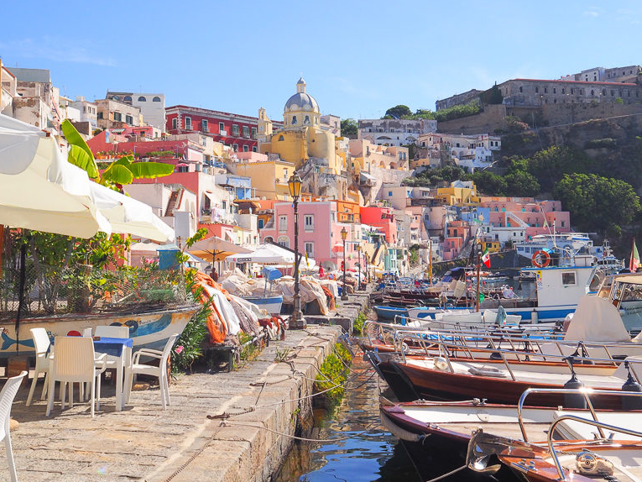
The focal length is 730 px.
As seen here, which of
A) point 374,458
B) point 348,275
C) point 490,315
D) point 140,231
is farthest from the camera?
point 348,275

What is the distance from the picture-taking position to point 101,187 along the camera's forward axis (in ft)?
26.7

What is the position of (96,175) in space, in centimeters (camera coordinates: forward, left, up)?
(1059, 323, 94)

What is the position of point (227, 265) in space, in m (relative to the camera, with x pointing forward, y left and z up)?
(32.90, 4.20, -1.10)

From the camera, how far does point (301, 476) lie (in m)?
9.19

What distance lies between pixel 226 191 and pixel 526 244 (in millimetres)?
37531

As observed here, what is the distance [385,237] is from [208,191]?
28.7 metres

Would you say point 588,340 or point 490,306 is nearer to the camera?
point 588,340

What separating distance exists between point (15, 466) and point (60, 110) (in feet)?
165

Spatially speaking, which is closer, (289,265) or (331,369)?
(331,369)

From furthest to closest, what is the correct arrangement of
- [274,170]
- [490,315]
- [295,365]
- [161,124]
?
1. [161,124]
2. [274,170]
3. [490,315]
4. [295,365]

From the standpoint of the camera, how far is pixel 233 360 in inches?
444

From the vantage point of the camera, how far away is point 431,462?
7304 millimetres

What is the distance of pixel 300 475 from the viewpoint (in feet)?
30.2

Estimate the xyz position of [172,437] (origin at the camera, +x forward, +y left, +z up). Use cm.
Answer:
(676, 135, -178)

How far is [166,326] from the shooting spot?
9.45 metres

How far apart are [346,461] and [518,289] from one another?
180 ft

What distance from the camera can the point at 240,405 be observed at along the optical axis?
849cm

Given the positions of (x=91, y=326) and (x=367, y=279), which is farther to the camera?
(x=367, y=279)

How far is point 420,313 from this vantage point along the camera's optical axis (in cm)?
2590

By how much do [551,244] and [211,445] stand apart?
234 feet

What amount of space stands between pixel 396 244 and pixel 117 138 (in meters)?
30.6

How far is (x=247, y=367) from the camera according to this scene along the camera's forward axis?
38.4 feet
